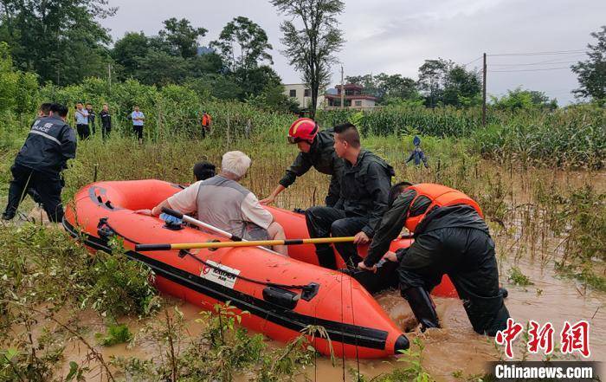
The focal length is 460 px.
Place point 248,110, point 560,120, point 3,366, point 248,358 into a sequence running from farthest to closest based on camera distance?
point 248,110 → point 560,120 → point 248,358 → point 3,366

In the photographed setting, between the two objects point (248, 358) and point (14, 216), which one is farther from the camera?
point (14, 216)

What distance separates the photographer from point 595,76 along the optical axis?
32688 mm

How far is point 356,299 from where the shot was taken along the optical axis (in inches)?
115

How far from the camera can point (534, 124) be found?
38.2 feet

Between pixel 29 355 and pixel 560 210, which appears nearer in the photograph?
pixel 29 355

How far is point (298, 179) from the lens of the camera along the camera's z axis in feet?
26.1

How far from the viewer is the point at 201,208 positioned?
3865 mm

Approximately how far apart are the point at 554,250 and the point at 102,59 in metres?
40.2

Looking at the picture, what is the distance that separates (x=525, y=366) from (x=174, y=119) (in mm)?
11786

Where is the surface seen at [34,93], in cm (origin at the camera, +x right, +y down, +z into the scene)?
(-963, -347, 1634)

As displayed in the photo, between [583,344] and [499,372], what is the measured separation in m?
0.70

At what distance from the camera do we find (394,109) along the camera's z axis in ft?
72.5

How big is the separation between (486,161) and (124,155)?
8402 millimetres

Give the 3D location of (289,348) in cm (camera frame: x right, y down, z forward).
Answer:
(-7, 78, 227)

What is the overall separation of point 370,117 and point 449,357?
769 inches

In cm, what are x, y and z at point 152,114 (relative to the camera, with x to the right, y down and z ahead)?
(-416, -211, 1263)

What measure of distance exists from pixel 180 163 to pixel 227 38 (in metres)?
43.0

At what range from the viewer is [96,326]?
3.37 metres

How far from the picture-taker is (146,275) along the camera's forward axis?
3.35 meters

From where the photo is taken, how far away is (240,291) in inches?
129

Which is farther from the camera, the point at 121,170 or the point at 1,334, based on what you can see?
the point at 121,170

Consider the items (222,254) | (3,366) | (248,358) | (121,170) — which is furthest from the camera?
(121,170)
